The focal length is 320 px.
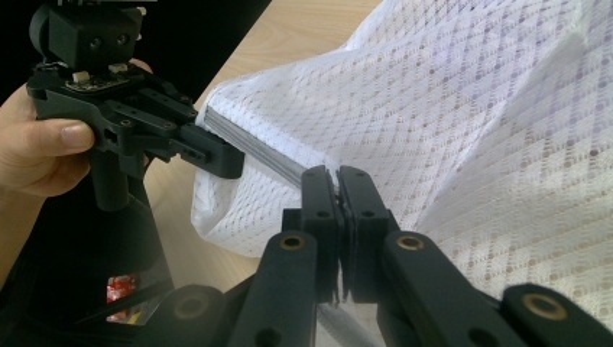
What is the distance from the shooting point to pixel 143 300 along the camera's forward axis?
1259 millimetres

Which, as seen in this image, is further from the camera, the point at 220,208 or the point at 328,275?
the point at 220,208

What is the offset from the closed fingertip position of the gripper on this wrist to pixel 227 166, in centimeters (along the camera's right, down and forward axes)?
(-5.0, -1.0, 5.2)

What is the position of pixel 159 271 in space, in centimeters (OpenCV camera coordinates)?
(-60.3, 40.4, 128.8)

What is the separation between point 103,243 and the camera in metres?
1.093

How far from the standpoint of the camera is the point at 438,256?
6.4 cm

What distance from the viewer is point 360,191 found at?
0.088 meters

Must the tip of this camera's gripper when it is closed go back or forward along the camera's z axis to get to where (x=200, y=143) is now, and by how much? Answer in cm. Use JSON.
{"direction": "forward", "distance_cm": 4.9}

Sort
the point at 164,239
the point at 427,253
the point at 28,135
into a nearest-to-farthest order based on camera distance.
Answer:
1. the point at 427,253
2. the point at 28,135
3. the point at 164,239

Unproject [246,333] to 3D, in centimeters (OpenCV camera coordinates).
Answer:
(-0.9, 2.4, 4.7)

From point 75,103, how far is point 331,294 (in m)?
0.156

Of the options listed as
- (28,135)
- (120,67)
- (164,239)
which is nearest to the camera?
(28,135)

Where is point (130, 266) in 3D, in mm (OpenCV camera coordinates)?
(-686, 367, 1222)

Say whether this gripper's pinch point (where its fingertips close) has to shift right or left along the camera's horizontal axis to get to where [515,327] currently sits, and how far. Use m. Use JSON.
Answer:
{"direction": "right", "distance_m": 0.026}

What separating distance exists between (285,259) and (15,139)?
0.571 feet

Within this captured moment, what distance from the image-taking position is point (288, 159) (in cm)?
13.6

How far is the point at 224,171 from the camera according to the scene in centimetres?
16.5

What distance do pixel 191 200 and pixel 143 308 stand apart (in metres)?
1.291

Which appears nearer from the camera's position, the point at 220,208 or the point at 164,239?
the point at 220,208

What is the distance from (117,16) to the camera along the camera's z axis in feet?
0.582

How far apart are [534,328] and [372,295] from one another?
0.115 ft

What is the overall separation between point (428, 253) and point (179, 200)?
311 mm

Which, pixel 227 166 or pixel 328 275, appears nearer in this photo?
pixel 328 275

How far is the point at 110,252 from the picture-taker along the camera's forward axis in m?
1.130

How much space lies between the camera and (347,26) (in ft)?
0.916

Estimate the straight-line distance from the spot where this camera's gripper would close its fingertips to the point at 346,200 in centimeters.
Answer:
2.6
